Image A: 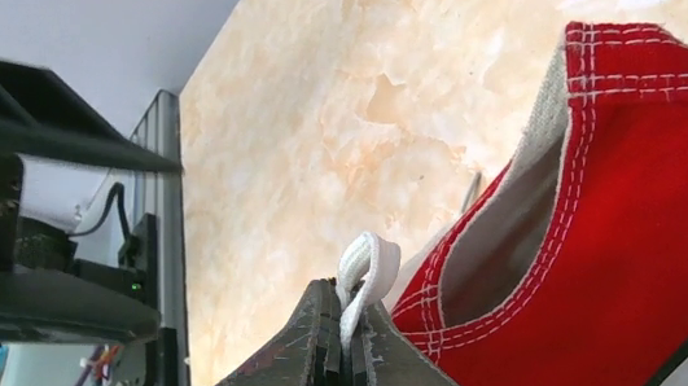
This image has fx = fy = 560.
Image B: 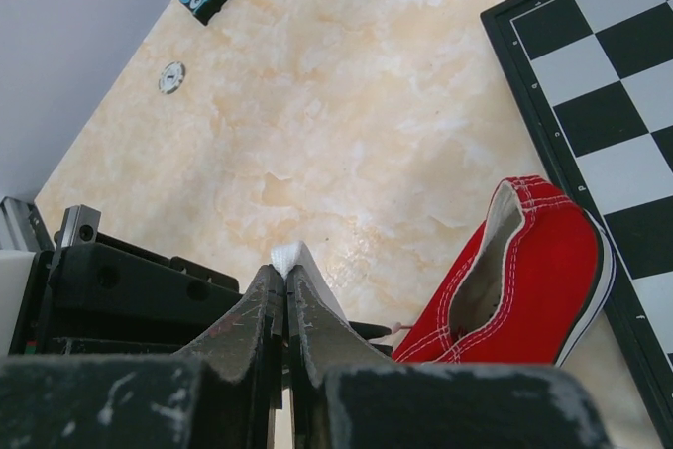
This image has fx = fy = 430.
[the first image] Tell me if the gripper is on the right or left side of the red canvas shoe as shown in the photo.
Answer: left
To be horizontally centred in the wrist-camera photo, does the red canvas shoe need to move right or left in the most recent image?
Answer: left
